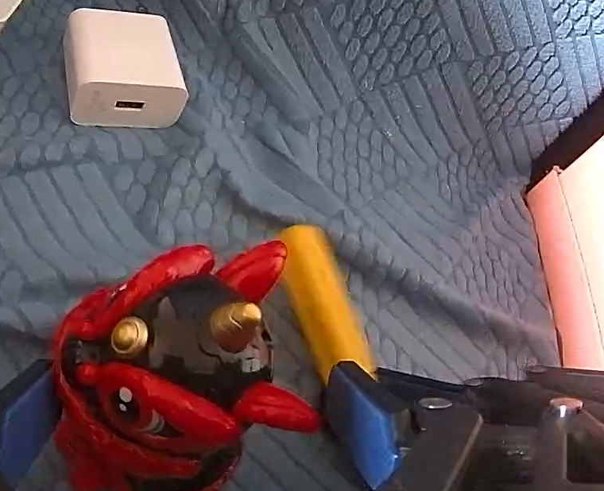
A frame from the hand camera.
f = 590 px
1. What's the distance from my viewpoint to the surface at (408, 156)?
~35.2 centimeters
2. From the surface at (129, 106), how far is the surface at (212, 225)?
~6.5 centimeters
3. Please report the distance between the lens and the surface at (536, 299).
~34.9 centimeters
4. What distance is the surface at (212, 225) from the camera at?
~25.6 centimeters
